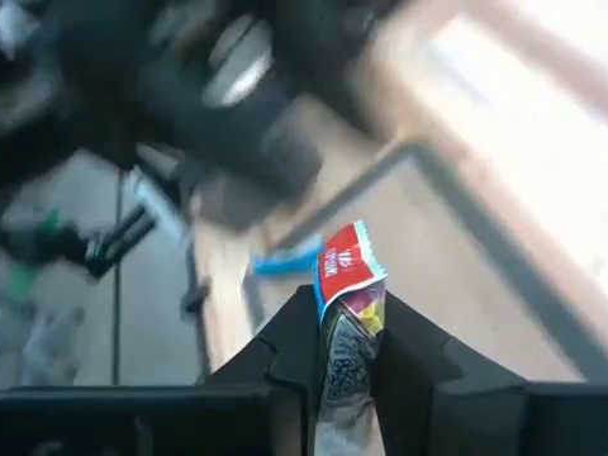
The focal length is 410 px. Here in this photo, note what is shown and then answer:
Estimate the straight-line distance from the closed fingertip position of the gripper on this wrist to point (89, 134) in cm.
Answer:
9.9

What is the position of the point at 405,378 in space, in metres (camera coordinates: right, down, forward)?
(0.017, 0.025, 0.069)

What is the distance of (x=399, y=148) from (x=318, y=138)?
14.0 cm

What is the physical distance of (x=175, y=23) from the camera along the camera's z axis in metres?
0.146

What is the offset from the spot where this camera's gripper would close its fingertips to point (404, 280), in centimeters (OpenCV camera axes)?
(9.2, 3.3, 30.4)

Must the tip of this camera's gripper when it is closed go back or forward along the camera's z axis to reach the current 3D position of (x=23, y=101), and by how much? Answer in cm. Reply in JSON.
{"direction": "forward", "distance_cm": 2.5}

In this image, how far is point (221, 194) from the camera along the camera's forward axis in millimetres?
565

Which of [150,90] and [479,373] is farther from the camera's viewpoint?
[150,90]

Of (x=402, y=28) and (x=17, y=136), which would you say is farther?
(x=402, y=28)

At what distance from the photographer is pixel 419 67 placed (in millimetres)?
518

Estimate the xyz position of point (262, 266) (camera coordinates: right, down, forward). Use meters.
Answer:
(-0.052, 0.049, 0.516)

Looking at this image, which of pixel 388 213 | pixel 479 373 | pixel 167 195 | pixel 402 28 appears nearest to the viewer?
pixel 479 373

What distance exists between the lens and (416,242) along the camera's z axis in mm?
423

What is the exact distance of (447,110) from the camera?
0.465 metres

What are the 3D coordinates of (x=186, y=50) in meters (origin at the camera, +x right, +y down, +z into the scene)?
(-0.044, -0.066, 0.153)

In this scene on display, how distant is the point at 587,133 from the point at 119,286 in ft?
8.719

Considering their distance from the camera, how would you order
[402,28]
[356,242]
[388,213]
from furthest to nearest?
1. [402,28]
2. [388,213]
3. [356,242]

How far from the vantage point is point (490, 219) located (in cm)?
38.5

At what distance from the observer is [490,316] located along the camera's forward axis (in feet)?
1.149

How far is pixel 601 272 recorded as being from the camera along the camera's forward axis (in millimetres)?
315

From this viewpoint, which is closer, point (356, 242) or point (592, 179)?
point (356, 242)

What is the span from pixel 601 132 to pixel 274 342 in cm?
40.0

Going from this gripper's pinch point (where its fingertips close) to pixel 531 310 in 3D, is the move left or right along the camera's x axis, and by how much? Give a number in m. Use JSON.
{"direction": "right", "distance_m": 0.175}

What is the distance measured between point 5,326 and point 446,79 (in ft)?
10.866

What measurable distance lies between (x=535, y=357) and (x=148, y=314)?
221.8cm

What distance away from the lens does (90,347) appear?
2481 mm

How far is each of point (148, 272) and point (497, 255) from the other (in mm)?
2343
